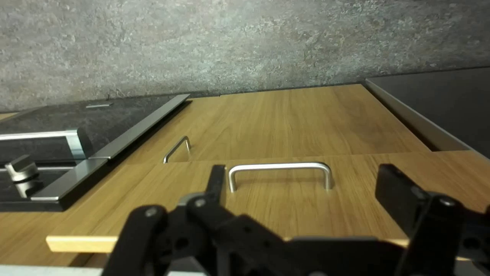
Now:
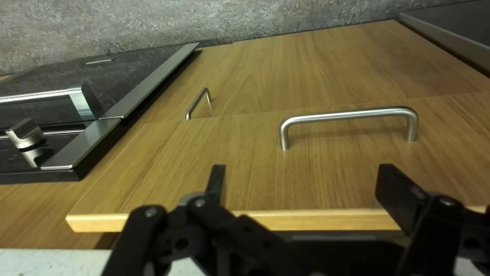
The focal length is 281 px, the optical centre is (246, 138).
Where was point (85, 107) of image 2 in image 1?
[78, 147]
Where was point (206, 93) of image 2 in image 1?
[185, 140]
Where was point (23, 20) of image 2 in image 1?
[35, 65]
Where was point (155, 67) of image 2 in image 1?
[147, 114]
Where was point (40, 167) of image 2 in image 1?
[29, 198]
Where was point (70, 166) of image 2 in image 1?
[57, 198]
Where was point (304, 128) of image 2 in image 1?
[252, 175]
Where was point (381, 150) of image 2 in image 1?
[304, 195]
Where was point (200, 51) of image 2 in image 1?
[191, 101]
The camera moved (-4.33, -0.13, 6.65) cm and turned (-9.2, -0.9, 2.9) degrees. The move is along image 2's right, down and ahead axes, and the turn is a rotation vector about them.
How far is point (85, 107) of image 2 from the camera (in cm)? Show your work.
Match in image 1: (78, 147)
Lens distortion: small
Without the rotation = (78, 147) rotated by (9.2, 0.9, -2.9) degrees = (83, 110)
Shift in y = 110 - 107 = 3 px, too small to triangulate
Estimated depth ≈ 47.4 cm
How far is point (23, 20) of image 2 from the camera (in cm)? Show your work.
Match in image 1: (35, 65)
Lens distortion: small
Without the rotation = (35, 65) rotated by (9.2, 0.9, -2.9) degrees = (26, 27)
Shift in y = 27 - 20 = 7 px, too small to triangulate
Estimated depth ≈ 102.9 cm
